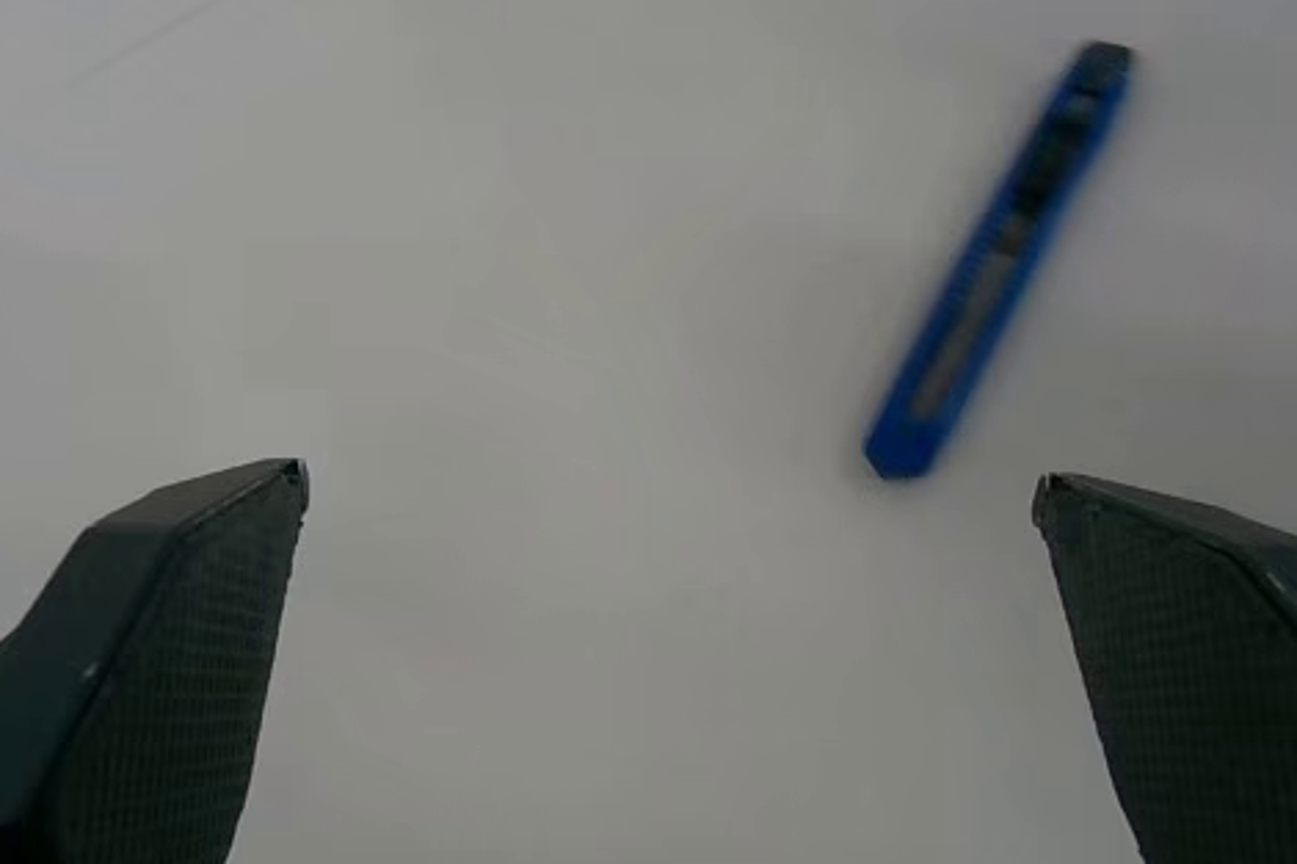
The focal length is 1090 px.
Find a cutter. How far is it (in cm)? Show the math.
Location: (997, 263)
Edge pixels: (968, 243), (1031, 277)
Size in pixels = √((1031 − 968)² + (277 − 243)²) = 72 px
Actual size ≈ 1.5 cm
Distance = focal length × actual size ÷ size in pixels = 1090 × 1.5 ÷ 72 = 22.7 cm
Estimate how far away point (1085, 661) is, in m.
0.096
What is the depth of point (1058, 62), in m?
0.263
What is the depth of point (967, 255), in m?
0.231
